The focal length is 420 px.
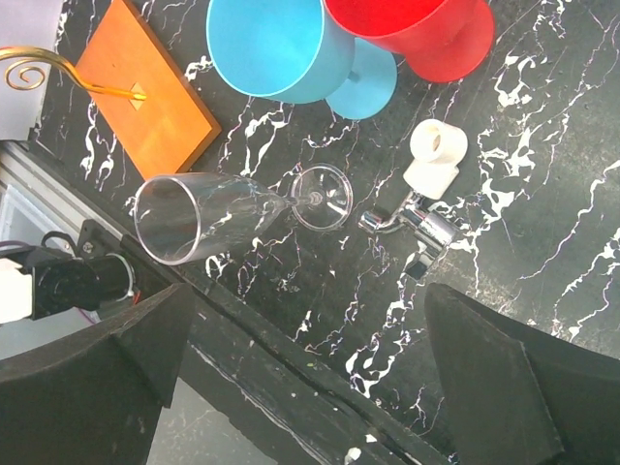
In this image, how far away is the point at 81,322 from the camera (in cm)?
64.1

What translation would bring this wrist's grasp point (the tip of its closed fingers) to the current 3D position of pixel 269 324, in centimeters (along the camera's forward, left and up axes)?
(33.8, 4.6, -8.6)

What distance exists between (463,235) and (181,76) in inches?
13.88

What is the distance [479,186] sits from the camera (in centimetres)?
36.1

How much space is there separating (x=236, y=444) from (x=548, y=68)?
1.727 feet

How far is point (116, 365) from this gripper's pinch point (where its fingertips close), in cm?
7.2

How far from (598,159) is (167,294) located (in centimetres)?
33.6

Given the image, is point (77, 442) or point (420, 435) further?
point (420, 435)

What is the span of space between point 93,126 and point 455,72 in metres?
0.47

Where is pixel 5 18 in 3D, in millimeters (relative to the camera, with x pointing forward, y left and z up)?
(589, 427, 299)

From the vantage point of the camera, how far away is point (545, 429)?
71mm

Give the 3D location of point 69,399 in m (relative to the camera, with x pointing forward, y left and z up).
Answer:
(0.073, 0.042, -0.029)

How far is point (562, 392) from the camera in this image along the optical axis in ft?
0.22

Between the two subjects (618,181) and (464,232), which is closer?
(618,181)

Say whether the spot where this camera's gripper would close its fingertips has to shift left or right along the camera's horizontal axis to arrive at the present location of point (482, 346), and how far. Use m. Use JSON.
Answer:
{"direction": "right", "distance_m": 0.041}

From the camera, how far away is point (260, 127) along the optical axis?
453 mm

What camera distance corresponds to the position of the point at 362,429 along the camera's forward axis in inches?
17.59

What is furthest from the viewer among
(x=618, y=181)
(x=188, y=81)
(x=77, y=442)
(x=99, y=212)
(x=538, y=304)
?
(x=99, y=212)

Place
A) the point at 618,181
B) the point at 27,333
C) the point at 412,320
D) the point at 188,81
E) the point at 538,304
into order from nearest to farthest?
the point at 618,181
the point at 538,304
the point at 412,320
the point at 188,81
the point at 27,333

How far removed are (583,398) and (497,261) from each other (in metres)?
0.32

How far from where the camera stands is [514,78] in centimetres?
33.8

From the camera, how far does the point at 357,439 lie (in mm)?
451

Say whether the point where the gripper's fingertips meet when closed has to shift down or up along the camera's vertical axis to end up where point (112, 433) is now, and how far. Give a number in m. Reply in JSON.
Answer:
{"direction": "down", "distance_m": 0.022}

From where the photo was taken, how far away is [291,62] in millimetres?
331

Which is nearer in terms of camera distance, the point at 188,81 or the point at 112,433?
the point at 112,433

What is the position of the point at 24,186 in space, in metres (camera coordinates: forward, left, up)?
(0.666, 0.453, 0.073)

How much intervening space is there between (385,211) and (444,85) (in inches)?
4.83
